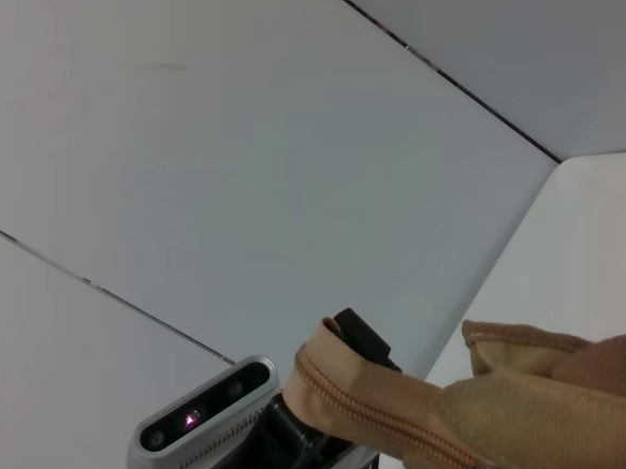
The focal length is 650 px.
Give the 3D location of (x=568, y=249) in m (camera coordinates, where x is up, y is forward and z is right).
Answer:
(-0.015, 0.649, 0.256)

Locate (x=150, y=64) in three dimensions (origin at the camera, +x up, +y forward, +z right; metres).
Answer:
(0.174, 0.677, -0.166)

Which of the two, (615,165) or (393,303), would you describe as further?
(393,303)

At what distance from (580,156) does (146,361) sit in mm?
533

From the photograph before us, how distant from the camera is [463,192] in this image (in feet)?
2.518

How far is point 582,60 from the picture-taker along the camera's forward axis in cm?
57.4

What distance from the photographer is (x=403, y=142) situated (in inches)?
29.32

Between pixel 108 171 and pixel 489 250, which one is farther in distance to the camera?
pixel 489 250

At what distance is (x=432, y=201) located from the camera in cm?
76.1

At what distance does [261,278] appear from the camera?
730 millimetres

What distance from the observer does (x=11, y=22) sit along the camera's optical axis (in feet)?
2.111

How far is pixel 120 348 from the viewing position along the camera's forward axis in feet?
2.306

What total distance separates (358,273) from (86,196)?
306mm

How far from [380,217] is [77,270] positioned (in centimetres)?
33.3

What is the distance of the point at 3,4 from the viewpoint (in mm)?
640

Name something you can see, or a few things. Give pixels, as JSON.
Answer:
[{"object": "bag", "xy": [538, 406]}, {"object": "zipper", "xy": [376, 414]}]

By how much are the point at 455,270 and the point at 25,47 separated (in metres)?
0.522
